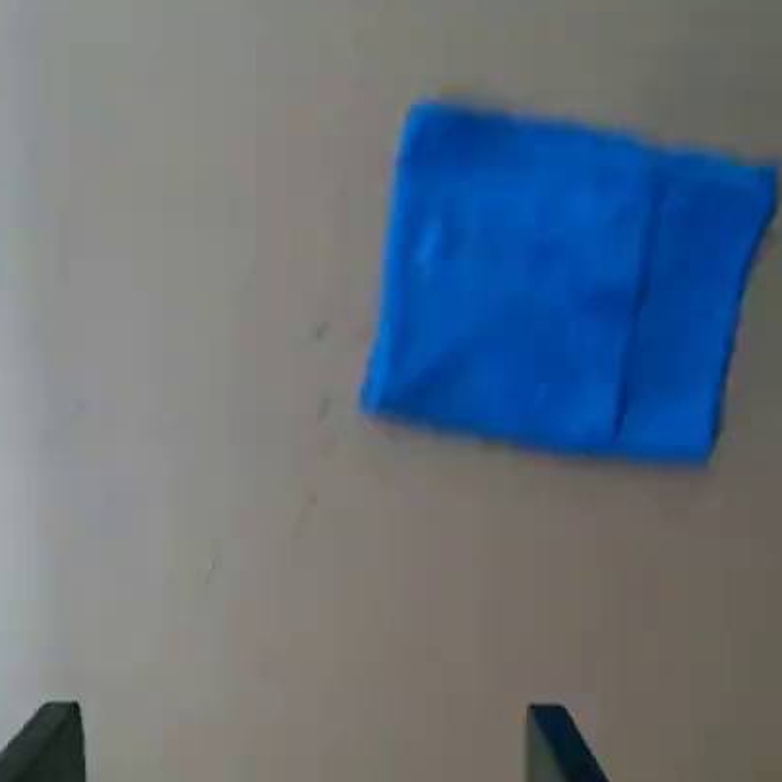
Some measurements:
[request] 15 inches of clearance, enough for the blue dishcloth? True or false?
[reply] True.
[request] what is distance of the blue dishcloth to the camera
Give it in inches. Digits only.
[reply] 13.5
